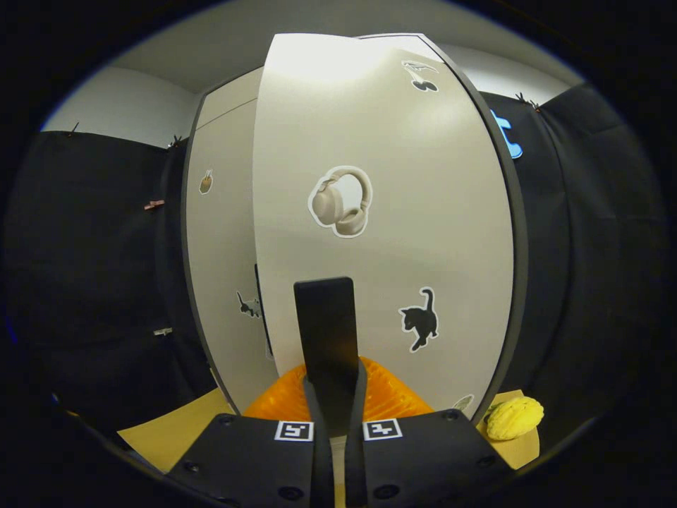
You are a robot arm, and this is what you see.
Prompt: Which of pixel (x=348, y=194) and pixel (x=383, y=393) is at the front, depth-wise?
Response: pixel (x=383, y=393)

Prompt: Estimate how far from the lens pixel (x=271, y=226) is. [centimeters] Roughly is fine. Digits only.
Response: 14

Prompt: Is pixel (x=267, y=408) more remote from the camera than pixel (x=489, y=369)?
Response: No

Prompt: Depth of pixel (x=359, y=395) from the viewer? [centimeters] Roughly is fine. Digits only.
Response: 9

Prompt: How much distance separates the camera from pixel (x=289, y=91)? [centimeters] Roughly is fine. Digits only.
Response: 13

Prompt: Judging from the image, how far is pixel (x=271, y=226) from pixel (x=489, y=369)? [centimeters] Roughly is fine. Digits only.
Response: 21

